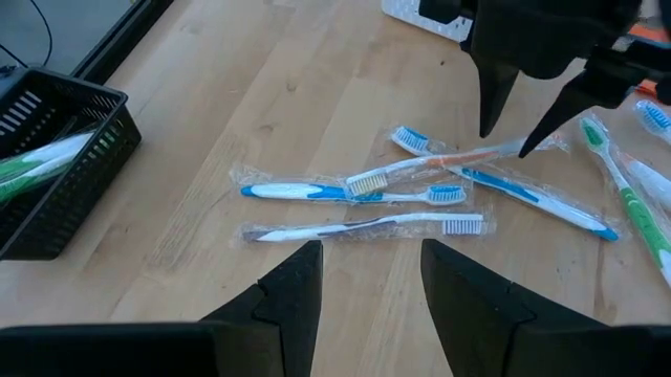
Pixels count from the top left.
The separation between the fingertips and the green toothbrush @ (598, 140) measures 0.27 m.
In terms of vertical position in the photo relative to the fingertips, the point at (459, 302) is further down.
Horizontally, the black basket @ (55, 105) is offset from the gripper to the left.
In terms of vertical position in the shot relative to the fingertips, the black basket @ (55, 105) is further up.
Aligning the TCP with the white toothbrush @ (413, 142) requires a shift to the right.
